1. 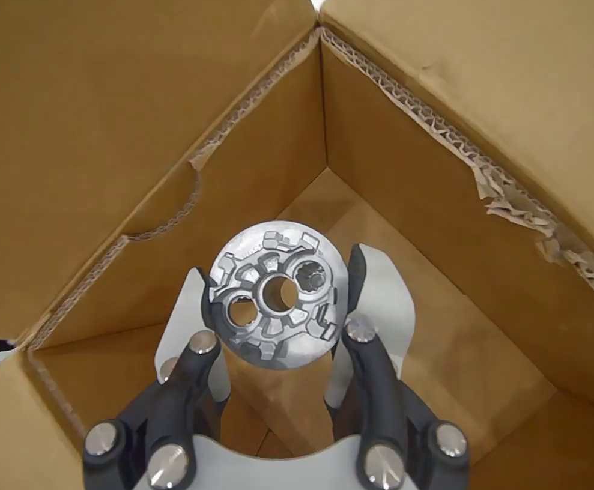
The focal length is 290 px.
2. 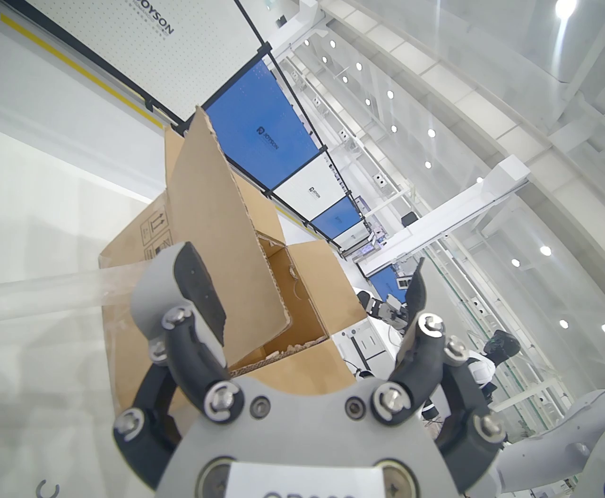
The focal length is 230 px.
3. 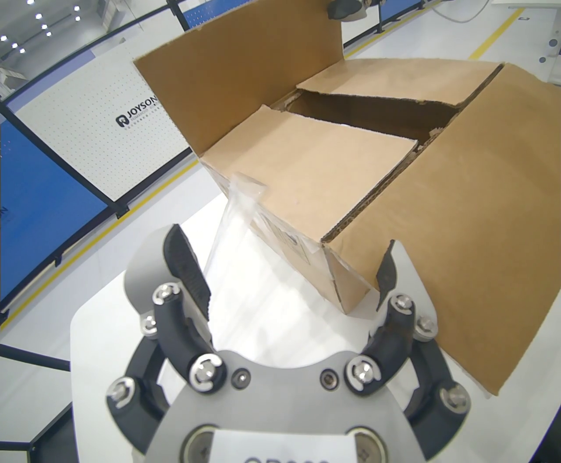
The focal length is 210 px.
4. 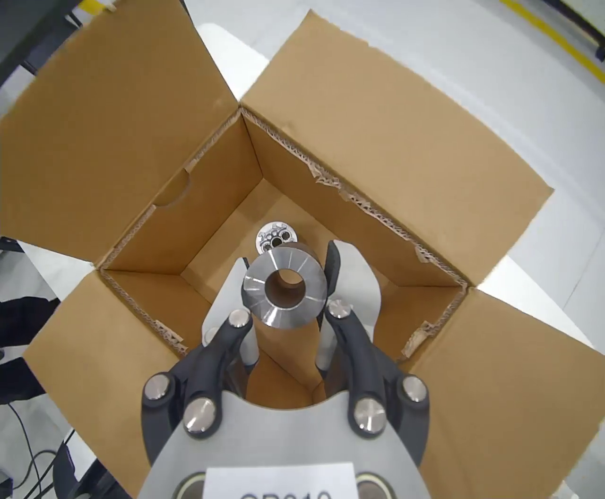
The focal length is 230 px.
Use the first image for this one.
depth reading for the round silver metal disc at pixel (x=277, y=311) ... 0.109 meters
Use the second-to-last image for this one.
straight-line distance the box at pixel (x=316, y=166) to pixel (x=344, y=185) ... 0.038 meters
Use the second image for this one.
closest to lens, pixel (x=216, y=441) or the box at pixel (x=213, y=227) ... pixel (x=216, y=441)
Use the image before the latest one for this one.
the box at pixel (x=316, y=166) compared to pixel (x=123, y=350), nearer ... the box at pixel (x=316, y=166)
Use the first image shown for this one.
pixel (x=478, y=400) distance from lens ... 0.250 meters
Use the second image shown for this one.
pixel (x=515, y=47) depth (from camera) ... 3.297 meters
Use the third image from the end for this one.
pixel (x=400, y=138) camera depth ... 6.565 meters
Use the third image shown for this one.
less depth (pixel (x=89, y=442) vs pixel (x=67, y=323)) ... pixel (x=89, y=442)
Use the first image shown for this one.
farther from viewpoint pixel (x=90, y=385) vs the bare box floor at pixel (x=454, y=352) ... the bare box floor at pixel (x=454, y=352)
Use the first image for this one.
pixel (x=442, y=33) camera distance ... 0.129 meters
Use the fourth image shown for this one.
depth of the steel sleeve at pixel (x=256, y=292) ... 0.106 meters
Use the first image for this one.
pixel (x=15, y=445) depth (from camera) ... 0.134 meters
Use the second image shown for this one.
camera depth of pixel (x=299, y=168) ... 3.168 meters
